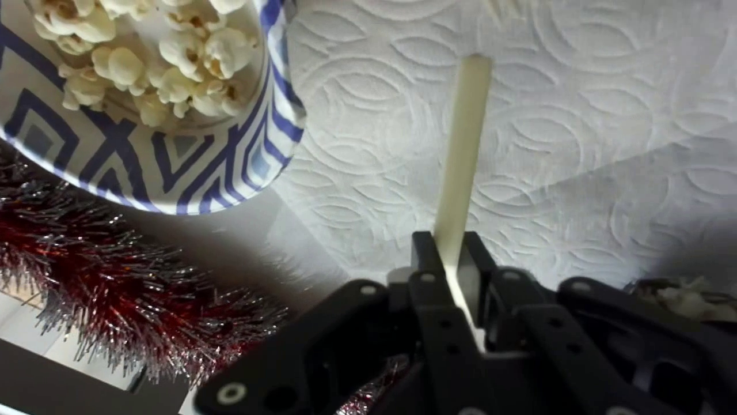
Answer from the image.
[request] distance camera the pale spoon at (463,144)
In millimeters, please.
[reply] 156 mm
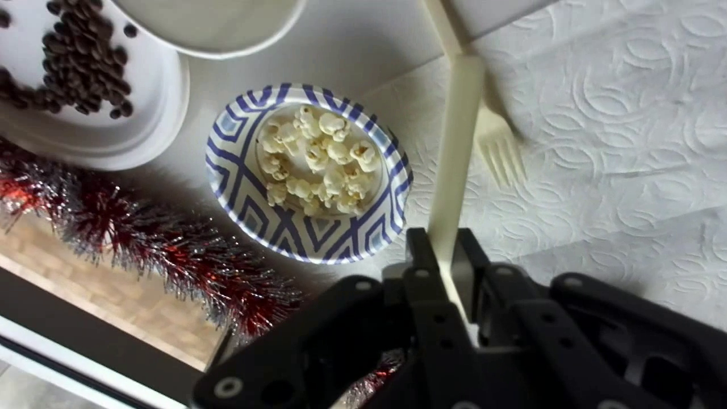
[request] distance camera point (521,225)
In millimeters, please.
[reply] 327 mm
